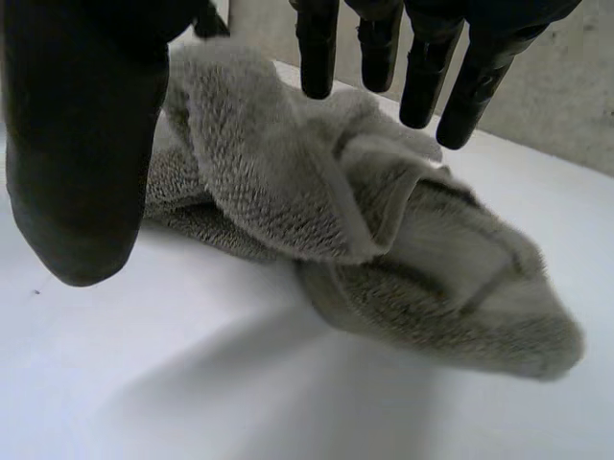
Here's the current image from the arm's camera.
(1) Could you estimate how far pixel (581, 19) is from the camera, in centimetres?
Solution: ~50.0 centimetres
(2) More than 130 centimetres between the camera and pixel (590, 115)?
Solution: no
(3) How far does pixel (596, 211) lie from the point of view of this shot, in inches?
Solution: ~17.6 inches
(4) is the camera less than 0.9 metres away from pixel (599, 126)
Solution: yes
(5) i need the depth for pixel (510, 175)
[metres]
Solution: ~0.501 metres
